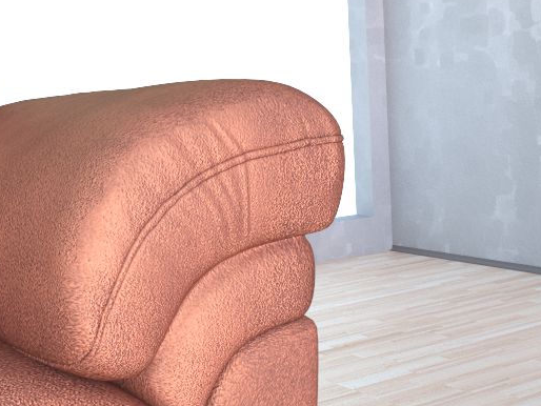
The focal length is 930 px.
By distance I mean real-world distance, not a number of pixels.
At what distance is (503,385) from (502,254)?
128 cm

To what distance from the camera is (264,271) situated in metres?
0.77

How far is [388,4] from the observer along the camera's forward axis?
347 centimetres

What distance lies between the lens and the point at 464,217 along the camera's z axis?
328cm

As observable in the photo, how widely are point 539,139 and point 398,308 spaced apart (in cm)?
78

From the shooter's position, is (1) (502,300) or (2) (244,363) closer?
(2) (244,363)

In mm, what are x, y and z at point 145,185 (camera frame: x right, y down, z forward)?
(-93, -13, 691)

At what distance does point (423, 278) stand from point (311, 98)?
2.32 meters

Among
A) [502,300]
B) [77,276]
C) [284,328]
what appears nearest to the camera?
[77,276]

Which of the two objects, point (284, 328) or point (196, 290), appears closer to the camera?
point (196, 290)

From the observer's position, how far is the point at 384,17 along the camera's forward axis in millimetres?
3494

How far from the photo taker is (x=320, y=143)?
78cm

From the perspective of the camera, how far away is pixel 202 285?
746 mm

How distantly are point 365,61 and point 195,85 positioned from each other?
2.75m

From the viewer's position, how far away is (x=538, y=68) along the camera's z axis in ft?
9.72

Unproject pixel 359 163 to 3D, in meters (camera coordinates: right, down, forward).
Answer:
(0.34, -0.15, 3.56)

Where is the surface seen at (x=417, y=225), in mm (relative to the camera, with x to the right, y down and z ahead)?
(539, 82, 3477)

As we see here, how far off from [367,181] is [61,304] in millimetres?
2912

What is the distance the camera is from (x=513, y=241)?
312 cm

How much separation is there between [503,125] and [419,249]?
0.61 m

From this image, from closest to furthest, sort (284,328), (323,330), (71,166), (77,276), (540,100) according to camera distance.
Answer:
(77,276), (71,166), (284,328), (323,330), (540,100)

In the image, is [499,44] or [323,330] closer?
[323,330]

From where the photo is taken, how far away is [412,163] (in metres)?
3.46
